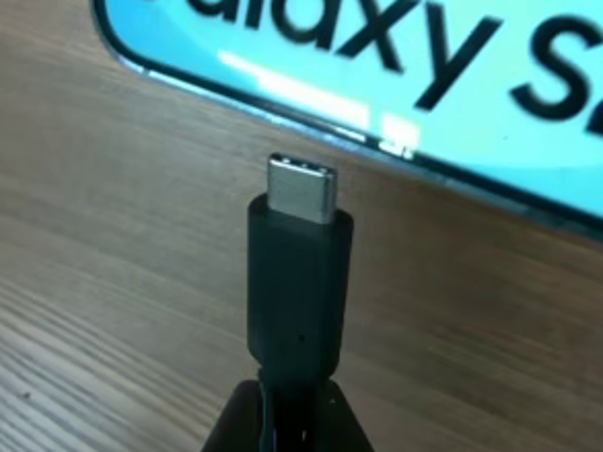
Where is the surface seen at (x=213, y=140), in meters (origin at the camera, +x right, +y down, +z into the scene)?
(-0.042, -0.041, 0.318)

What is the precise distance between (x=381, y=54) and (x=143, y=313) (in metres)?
0.287

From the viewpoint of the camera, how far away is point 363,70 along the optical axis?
62mm

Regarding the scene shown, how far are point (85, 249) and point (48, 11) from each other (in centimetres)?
13.3

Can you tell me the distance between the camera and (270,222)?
83mm

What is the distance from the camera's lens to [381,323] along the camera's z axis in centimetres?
28.9

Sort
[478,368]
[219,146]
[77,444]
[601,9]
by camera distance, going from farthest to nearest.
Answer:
[77,444] > [219,146] > [478,368] > [601,9]

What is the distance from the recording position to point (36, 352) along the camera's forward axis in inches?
13.79

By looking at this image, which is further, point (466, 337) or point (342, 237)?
point (466, 337)

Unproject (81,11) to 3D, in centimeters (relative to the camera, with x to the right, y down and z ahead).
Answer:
(-11.8, -11.5, 34.6)

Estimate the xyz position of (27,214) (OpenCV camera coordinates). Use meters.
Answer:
(-0.146, -0.006, 0.354)

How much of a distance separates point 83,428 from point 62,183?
0.407 feet

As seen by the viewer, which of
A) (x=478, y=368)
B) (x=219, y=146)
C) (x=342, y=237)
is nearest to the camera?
(x=342, y=237)

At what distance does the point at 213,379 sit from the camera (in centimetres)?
31.6

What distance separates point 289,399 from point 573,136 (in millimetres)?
51

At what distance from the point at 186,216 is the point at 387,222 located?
0.322 feet

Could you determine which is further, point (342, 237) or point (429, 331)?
point (429, 331)

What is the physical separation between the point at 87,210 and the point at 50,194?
0.084ft

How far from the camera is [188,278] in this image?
321mm

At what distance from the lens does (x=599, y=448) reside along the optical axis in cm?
26.2

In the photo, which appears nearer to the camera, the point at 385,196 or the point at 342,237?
the point at 342,237

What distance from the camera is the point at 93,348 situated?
338 mm

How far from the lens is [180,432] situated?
321 millimetres
